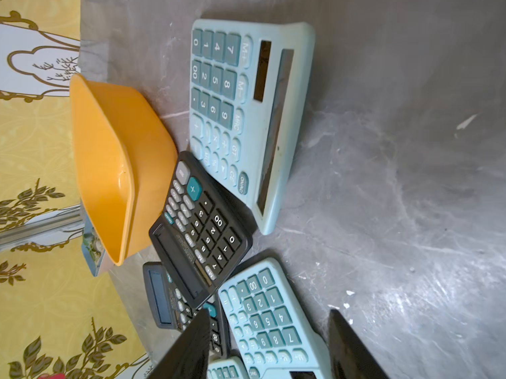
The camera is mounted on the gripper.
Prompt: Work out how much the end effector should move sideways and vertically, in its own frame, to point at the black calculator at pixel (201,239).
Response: left by 2.9 inches, down by 2.8 inches

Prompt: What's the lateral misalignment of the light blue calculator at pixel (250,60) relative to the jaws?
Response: left by 0.4 inches

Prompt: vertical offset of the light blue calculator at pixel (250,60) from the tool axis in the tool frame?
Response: up by 3.7 inches

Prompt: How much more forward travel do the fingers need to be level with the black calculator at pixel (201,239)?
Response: 5.6 inches

